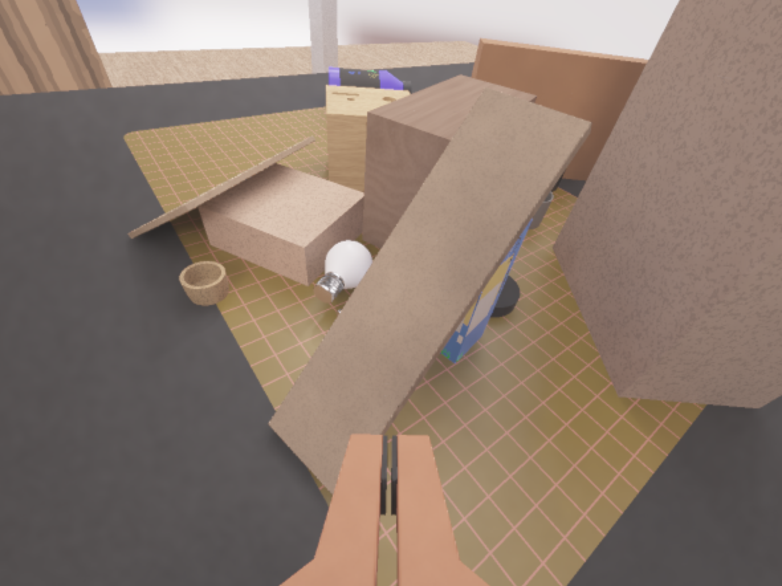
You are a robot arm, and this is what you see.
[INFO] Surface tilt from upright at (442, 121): 90 degrees
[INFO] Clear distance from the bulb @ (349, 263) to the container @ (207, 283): 6.5cm
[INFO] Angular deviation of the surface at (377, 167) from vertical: 0 degrees
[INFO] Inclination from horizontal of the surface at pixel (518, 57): 90 degrees
